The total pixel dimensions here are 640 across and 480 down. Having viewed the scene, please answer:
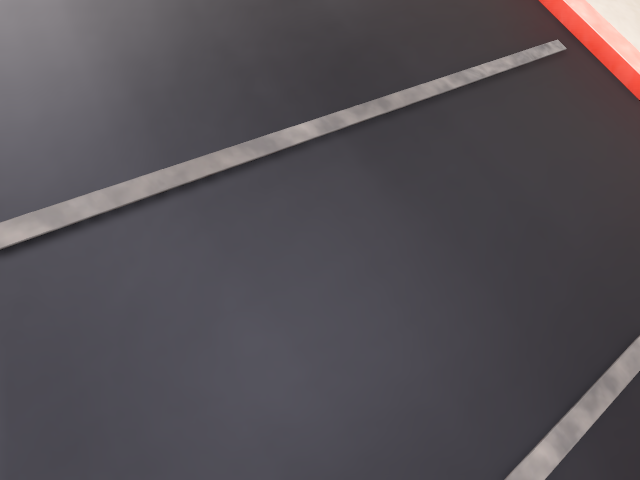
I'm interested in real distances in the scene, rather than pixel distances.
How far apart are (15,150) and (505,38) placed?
0.722 m

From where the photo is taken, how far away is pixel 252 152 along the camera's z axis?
492mm

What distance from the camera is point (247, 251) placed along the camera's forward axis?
1.451 feet

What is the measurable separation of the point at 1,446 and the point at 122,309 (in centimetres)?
12.1

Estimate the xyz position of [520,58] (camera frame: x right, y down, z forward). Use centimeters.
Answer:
(32.0, -29.0, 73.2)

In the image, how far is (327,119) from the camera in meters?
0.547

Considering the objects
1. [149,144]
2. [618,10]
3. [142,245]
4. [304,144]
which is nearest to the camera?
[142,245]

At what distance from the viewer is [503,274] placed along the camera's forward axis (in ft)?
1.705

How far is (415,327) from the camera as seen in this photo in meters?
0.455

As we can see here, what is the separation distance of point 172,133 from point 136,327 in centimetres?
21.0

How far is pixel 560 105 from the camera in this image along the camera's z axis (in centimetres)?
71.3

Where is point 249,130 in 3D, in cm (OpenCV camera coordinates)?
(-7.9, -12.3, 51.3)

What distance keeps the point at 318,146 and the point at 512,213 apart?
256mm

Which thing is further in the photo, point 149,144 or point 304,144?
point 304,144

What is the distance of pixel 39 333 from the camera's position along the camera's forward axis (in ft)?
1.175

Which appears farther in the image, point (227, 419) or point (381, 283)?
point (381, 283)

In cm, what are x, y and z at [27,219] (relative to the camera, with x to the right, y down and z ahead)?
(-24.9, -1.7, 39.1)

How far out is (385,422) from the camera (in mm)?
402

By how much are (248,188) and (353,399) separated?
232mm

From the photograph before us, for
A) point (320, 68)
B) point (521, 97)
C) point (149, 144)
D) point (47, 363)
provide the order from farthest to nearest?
point (521, 97)
point (320, 68)
point (149, 144)
point (47, 363)

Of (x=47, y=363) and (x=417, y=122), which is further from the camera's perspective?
(x=417, y=122)

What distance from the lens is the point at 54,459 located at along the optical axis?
0.323 metres

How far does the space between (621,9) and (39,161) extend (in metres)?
3.644
